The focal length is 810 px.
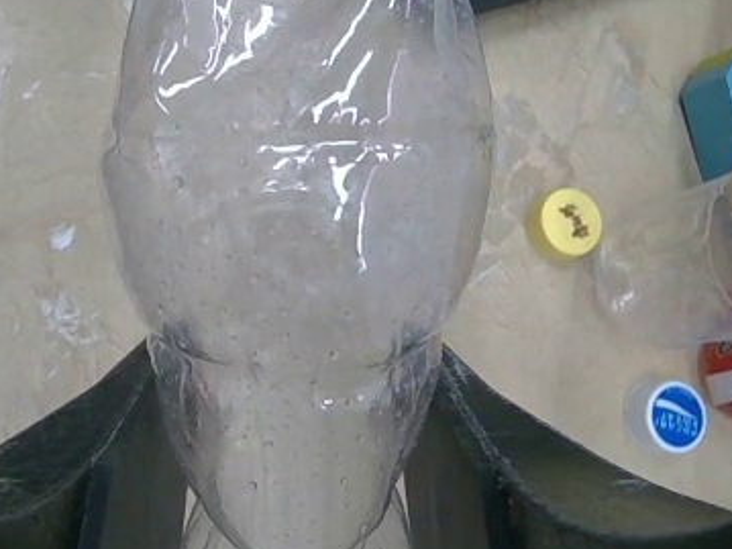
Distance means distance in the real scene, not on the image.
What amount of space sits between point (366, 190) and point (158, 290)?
2.6cm

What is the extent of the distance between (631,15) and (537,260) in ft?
0.430

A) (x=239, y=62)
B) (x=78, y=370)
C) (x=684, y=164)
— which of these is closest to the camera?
(x=239, y=62)

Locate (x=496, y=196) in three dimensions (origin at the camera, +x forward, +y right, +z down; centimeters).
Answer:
(34.5, 5.5, -3.3)

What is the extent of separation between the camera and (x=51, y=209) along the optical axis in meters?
0.289

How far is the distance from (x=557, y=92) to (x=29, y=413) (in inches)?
10.12

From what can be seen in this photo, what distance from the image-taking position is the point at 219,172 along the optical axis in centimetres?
8.4

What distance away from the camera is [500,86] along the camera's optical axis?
13.94 inches

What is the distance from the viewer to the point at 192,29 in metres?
0.085

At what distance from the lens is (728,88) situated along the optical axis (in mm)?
350

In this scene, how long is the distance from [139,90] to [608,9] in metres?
0.338

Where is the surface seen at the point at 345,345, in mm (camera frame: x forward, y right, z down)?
(89, -2, 8)

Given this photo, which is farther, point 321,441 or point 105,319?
point 105,319

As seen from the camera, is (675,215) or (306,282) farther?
(675,215)

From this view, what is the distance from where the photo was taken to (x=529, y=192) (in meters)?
0.351

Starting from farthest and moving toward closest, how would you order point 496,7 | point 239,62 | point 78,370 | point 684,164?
point 684,164
point 496,7
point 78,370
point 239,62

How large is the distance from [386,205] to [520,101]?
0.938ft

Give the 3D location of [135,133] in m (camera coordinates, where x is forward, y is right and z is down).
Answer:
(0.087, -0.026, -0.016)

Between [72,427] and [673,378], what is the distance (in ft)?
1.034

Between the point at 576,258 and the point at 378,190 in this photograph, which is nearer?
the point at 378,190

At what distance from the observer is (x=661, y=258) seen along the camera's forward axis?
0.308 metres

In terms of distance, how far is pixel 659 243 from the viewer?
30.8 cm

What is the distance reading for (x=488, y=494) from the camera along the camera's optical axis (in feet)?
0.248
